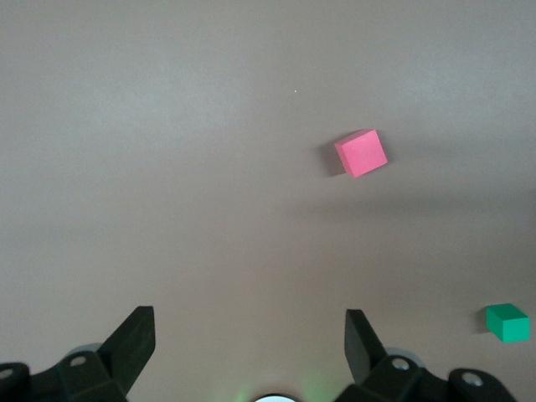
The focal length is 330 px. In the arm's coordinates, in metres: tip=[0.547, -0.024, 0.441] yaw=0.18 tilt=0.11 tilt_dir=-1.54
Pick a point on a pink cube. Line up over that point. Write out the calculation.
Pink cube: at (362, 152)
Spot straight below the gripper: (268, 190)
Gap right in the picture ~ 0.154 m
Gap up in the picture ~ 0.068 m
Picture right, in the arm's axes = (cos(yaw), sin(yaw)) = (cos(0.18), sin(0.18)) = (0.984, 0.179)
Picture up, in the arm's axes = (-sin(yaw), cos(yaw)) = (-0.179, 0.984)
Move = gap right * picture right + gap up * picture up = 0.154 * (0.984, 0.179) + 0.068 * (-0.179, 0.984) = (0.139, 0.094) m
New position = tip + move = (0.547, -0.024) + (0.139, 0.094) = (0.686, 0.070) m
Length of the move = sqrt(0.139**2 + 0.094**2) = 0.168 m
Lined up already (within 0.02 m)? 0.168 >= 0.02, so no
